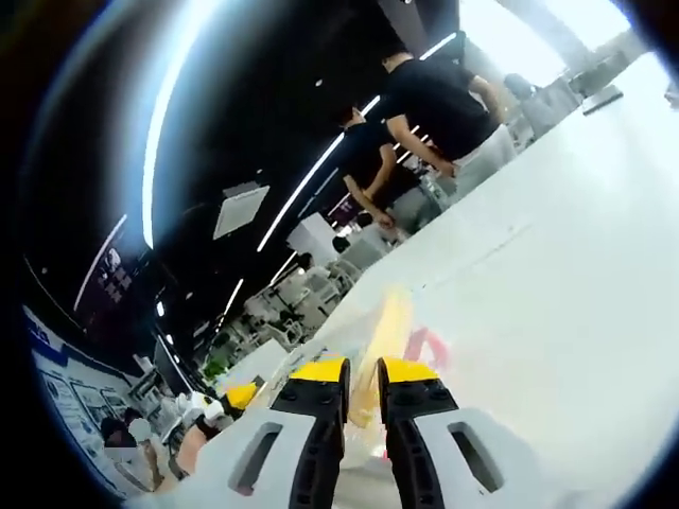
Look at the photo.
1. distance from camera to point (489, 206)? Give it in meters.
approximately 0.517 meters
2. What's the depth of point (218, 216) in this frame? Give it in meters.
approximately 2.858 meters
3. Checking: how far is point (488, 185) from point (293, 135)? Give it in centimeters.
approximately 302.9 centimeters
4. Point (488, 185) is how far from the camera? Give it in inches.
approximately 27.1 inches
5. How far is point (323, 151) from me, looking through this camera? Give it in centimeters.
approximately 378.4 centimeters
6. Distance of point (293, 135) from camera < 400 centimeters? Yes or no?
yes
